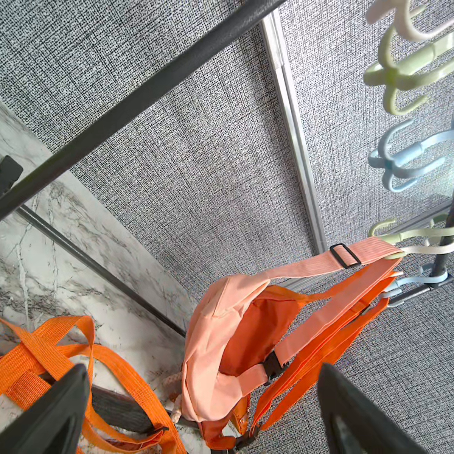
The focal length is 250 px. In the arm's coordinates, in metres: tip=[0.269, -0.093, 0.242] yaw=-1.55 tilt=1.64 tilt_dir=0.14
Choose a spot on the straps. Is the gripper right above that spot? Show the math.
Straps: at (48, 341)
Spot straight below the gripper: left of the image
Gap right in the image ≈ 0.014 m
Gap up in the image ≈ 0.134 m
Image right, in the arm's axes = (cos(yaw), sin(yaw)) = (cos(-1.55), sin(-1.55)) = (0.021, -1.000)
Image up, in the arm's axes = (-sin(yaw), cos(yaw)) = (1.000, 0.021)
Move = gap right × image right + gap up × image up = 0.014 × (0.021, -1.000) + 0.134 × (1.000, 0.021) = (0.134, -0.011) m
New position = tip + move = (0.269, -0.093) + (0.134, -0.011) = (0.403, -0.104) m
Length of the move = √(0.134² + (-0.011)²) = 0.134 m
Lined up (within 0.02 m)? 0.134 ≥ 0.02, so no
